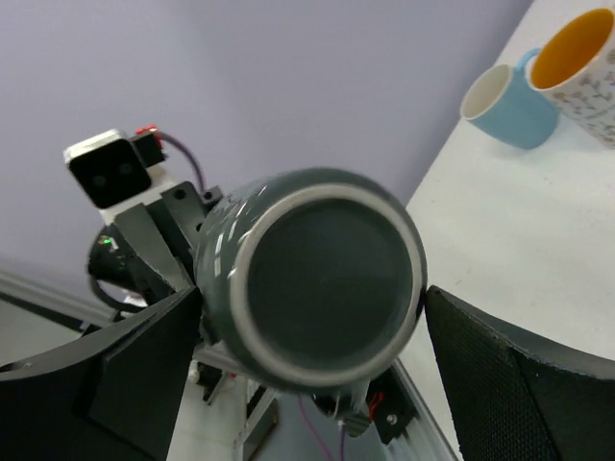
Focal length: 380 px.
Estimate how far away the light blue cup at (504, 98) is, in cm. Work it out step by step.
True size ≈ 11.3 cm
Edges: (495, 66), (519, 147)
Size in pixels = √((519 - 495)² + (147 - 66)²) = 84 px
Depth = focal length × true size / size in pixels = 380 × 11.3 / 84 = 51.1 cm
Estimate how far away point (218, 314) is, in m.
0.120
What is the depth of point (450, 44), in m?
0.718
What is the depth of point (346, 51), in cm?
69.3
